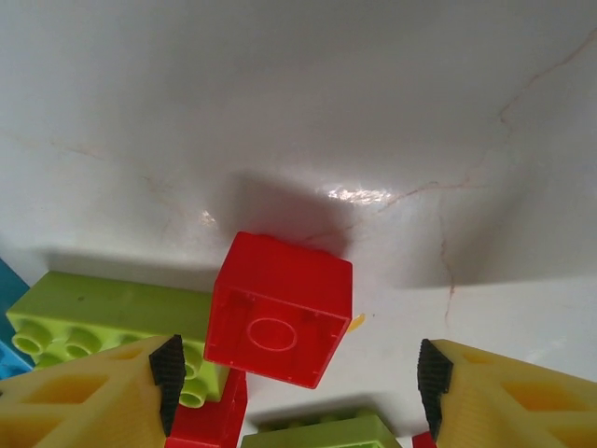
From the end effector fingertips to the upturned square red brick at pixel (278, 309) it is 16 millimeters.
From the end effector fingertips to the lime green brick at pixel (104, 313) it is 62 millimeters.
